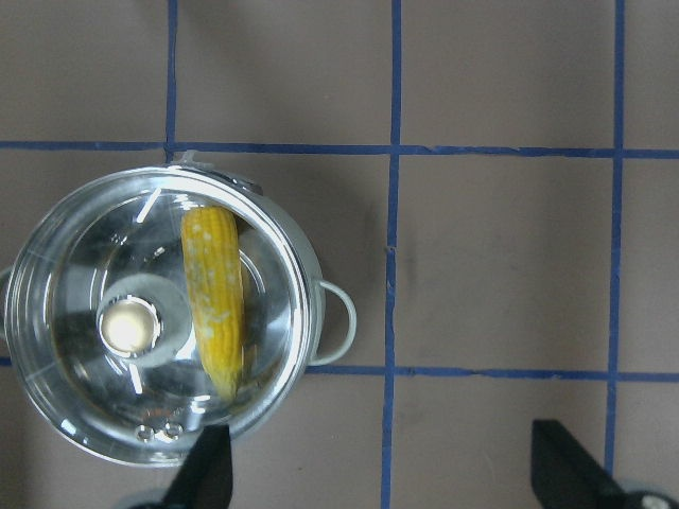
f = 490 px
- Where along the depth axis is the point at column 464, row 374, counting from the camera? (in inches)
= 20.6
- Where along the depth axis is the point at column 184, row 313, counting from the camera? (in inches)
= 14.2
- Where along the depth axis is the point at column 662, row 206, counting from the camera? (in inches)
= 20.2
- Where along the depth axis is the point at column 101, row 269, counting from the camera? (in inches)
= 17.8
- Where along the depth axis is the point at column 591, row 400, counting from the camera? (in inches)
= 20.5
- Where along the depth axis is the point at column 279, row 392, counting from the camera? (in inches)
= 15.6
